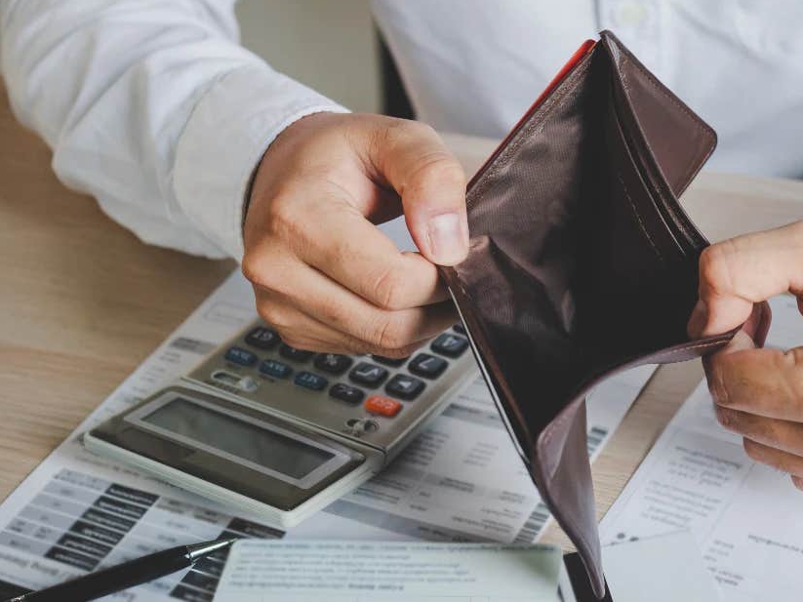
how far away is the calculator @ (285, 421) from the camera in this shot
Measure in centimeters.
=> 51 centimeters
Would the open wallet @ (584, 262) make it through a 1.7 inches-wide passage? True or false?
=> false
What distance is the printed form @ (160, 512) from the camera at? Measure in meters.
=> 0.49 meters
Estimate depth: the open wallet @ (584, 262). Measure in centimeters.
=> 48 centimeters
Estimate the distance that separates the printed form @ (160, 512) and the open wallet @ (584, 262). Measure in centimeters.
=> 15 centimeters
